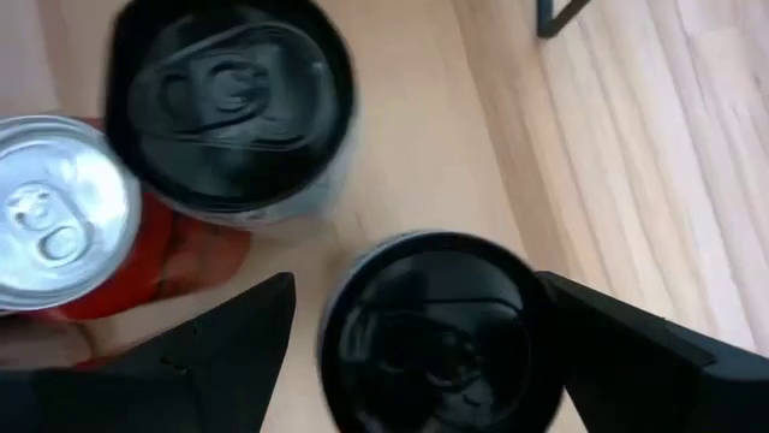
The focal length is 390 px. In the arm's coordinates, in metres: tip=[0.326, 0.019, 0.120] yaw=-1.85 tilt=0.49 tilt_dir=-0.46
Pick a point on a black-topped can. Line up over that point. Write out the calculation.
Black-topped can: at (228, 119)
Where the gripper would land: (419, 283)
Error right in the picture ≈ -0.046 m
Error up in the picture ≈ 0.036 m
Picture right, in the arm's axes = (cos(yaw), sin(yaw)) = (cos(-1.85), sin(-1.85)) = (-0.276, -0.961)
Picture up, in the arm's axes = (-sin(yaw), cos(yaw)) = (0.961, -0.276)
Move = error right × picture right + error up × picture up = -0.046 × (-0.276, -0.961) + 0.036 × (0.961, -0.276) = (0.047, 0.034) m
Target = tip + move = (0.326, 0.019) + (0.047, 0.034) = (0.373, 0.053) m
Distance to move = √(0.047² + 0.034²) = 0.058 m
Already lined up (within 0.02 m)? 0.058 ≥ 0.02, so no
